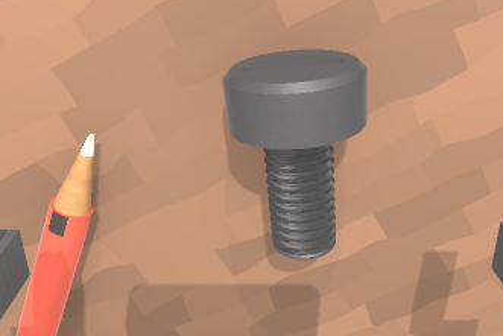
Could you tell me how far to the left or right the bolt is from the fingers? right: 0.7 cm
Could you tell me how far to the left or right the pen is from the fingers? left: 5.6 cm
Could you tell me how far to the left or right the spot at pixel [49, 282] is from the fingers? left: 5.6 cm
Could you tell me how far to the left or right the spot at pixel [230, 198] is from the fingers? left: 0.8 cm
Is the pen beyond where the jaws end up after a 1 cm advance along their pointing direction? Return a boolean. true
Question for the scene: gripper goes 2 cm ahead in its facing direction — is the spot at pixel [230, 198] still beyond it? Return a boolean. true
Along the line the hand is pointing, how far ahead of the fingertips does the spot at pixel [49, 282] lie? 2.4 cm
